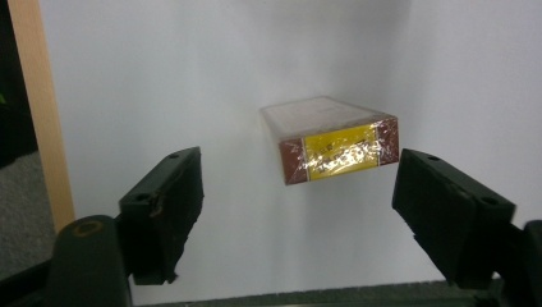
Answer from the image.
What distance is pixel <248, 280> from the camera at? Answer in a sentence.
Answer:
Relative to the camera, pixel <248, 280> sits at a depth of 11.3 inches.
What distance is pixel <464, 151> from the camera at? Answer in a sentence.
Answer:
Relative to the camera, pixel <464, 151> sits at a depth of 10.8 inches.
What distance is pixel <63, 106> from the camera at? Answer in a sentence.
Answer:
Relative to the camera, pixel <63, 106> sits at a depth of 8.9 inches.
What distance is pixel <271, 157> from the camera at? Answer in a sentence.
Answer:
Relative to the camera, pixel <271, 157> sits at a depth of 10.1 inches.
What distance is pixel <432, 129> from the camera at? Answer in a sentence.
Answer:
Relative to the camera, pixel <432, 129> sits at a depth of 10.4 inches.
